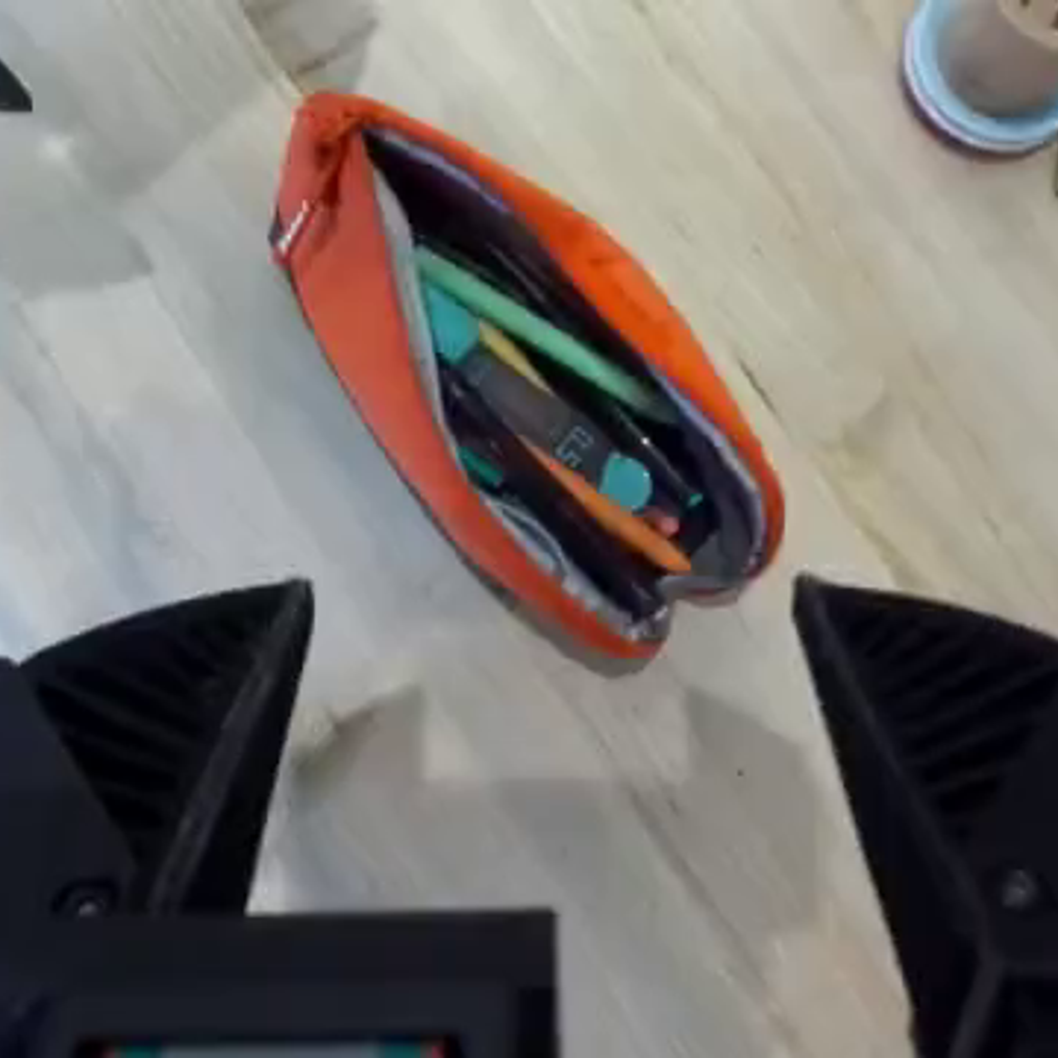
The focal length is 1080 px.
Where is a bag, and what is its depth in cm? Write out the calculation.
Pixel: (574, 451)
Edges: (314, 97), (694, 598)
Span in pixels = sqrt((694 - 314)^2 + (598 - 97)^2) = 629 px
Physical span ≈ 21.3 cm
Depth = focal length * physical span / span in pixels = 1080 * 21.3 / 629 = 36.6 cm
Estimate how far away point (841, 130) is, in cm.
45.9
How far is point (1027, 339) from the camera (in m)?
0.45
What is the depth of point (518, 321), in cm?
38.3
